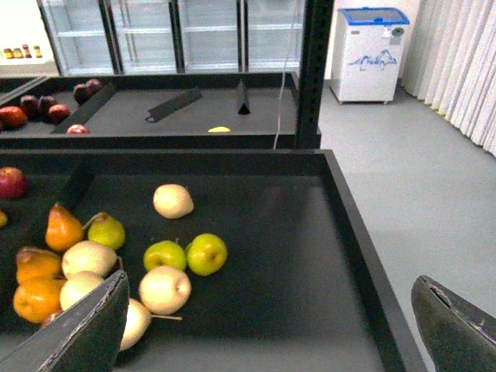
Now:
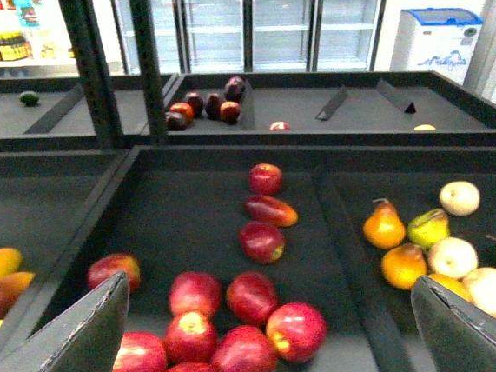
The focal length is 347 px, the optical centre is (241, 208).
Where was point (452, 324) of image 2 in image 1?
on the gripper
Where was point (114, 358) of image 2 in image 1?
on the gripper
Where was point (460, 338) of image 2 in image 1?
on the gripper
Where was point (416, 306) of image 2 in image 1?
on the gripper
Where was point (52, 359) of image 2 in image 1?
on the gripper
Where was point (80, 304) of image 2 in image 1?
on the gripper
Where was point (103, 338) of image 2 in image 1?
on the gripper
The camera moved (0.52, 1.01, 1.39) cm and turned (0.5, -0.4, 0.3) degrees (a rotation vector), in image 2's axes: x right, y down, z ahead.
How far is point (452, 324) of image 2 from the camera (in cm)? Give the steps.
Same point in image 1: it moves with the camera, so can't triangulate
Depth ≈ 8.3 cm
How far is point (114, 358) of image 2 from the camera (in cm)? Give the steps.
Same point in image 1: it moves with the camera, so can't triangulate
Depth ≈ 9.0 cm
